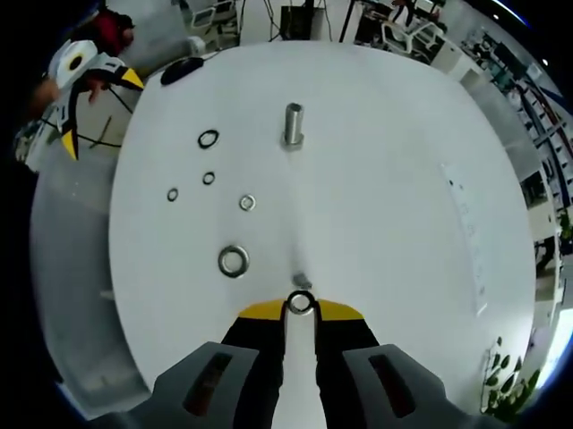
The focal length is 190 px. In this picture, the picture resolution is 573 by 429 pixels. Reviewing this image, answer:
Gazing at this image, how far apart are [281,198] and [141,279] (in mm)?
216

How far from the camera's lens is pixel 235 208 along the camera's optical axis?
0.701 ft

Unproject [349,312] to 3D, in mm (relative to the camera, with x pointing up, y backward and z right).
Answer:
(-49, -87, 29)

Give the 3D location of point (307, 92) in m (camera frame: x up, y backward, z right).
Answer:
(0.216, -0.274, 0.025)

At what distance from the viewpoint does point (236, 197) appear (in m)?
0.217

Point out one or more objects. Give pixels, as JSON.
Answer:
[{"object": "small washer", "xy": [300, 303]}]

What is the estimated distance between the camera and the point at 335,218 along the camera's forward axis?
0.218m

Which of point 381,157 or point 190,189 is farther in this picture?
point 381,157

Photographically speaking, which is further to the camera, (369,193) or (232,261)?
(369,193)

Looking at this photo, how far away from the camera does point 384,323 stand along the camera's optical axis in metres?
0.188

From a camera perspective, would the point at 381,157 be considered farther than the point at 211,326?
Yes

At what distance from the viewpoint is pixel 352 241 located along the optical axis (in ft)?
0.699

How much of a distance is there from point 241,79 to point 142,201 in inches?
10.80

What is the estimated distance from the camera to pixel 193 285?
0.187 meters

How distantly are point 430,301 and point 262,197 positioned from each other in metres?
0.271

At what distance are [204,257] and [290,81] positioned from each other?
1.047 ft

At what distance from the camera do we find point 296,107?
17.6cm

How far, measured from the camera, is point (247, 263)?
0.651 feet
